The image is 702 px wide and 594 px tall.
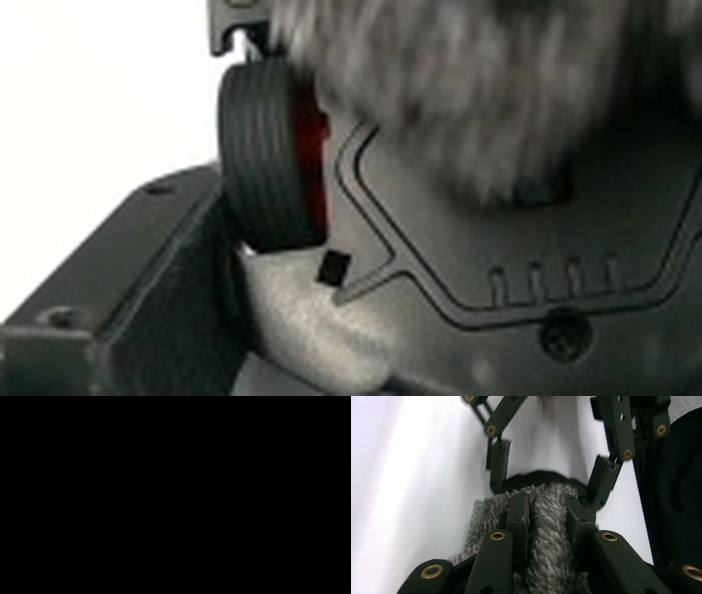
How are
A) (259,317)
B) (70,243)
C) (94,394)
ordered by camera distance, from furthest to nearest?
(70,243) > (259,317) > (94,394)

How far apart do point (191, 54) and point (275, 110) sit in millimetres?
53

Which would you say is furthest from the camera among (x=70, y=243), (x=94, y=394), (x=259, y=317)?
(x=70, y=243)

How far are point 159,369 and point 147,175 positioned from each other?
0.187 ft

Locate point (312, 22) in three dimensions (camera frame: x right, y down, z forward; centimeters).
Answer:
(-0.3, -1.6, 7.9)

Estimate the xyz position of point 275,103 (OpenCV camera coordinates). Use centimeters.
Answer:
(-0.7, -0.9, 8.3)

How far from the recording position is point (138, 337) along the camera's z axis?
67 millimetres

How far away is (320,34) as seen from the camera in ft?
0.257

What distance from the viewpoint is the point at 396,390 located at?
7.7 cm

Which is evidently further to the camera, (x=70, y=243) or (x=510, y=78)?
(x=70, y=243)

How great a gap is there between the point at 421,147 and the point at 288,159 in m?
0.013

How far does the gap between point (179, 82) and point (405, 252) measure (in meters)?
0.063

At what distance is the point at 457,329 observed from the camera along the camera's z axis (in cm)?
7.6

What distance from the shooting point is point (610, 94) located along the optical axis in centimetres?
7.4

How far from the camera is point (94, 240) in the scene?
3.05 inches

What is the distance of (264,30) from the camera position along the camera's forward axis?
97 millimetres

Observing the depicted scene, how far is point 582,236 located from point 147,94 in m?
0.075

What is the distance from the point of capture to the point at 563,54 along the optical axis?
0.223 ft

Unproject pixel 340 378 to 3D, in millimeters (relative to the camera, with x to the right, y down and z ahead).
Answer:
(-1, 16, 78)

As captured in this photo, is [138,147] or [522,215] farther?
[138,147]

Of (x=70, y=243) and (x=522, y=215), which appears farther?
(x=70, y=243)

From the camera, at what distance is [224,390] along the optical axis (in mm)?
86
